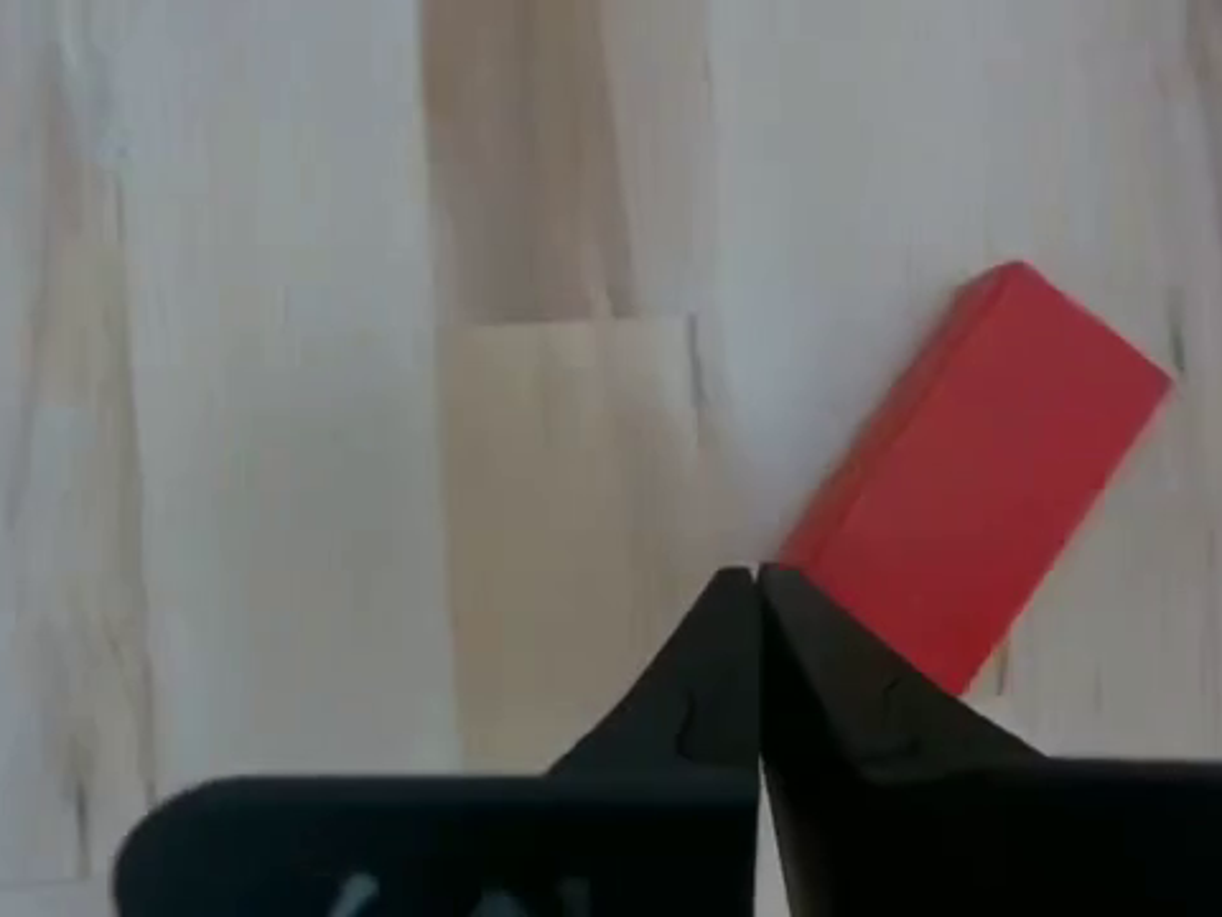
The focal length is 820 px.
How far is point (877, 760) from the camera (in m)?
0.06
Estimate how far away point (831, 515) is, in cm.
11.7
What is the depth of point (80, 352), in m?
0.12
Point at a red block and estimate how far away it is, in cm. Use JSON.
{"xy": [953, 500], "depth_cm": 11.4}
